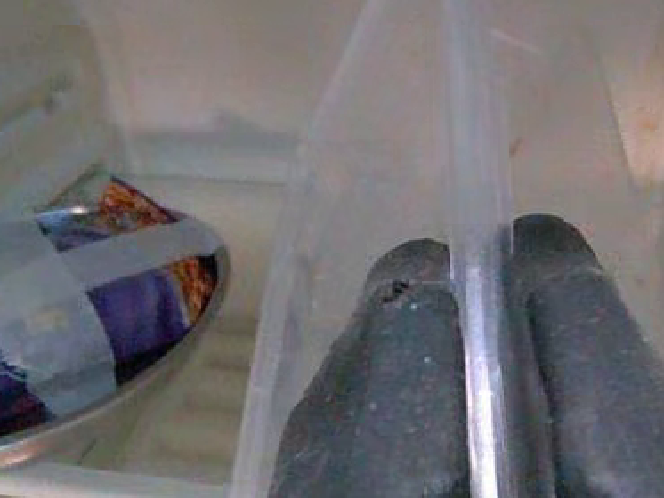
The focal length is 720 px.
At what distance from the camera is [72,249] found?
0.313 metres

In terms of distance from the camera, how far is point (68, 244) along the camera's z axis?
317mm

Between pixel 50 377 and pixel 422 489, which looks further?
pixel 50 377

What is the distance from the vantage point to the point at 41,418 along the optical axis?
0.259 metres

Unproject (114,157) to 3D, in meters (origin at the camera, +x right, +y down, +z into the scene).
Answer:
(-0.135, -0.058, 0.467)

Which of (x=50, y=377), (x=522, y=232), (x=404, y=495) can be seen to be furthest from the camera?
(x=50, y=377)

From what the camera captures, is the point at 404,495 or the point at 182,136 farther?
the point at 182,136

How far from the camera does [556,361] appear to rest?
6.4 centimetres

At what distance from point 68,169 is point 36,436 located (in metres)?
0.212

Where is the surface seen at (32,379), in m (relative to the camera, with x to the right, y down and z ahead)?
(-0.103, 0.045, 0.266)

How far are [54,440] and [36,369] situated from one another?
1.15 inches

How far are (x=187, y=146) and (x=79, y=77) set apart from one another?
0.075 m

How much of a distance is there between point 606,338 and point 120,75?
430 mm

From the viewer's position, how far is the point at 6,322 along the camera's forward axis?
11.06 inches

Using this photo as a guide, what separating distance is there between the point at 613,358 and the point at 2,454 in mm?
235

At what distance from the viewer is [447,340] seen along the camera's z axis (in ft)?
0.221

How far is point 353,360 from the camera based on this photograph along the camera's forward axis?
0.067 meters

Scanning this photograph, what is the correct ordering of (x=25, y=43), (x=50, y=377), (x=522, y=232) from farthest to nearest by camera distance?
1. (x=25, y=43)
2. (x=50, y=377)
3. (x=522, y=232)

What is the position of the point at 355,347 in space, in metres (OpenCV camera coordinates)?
(0.002, 0.009, 0.068)

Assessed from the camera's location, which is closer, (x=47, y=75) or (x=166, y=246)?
(x=166, y=246)

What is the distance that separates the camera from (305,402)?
68 mm

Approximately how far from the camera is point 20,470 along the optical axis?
0.855 ft

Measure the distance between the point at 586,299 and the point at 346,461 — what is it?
0.093ft
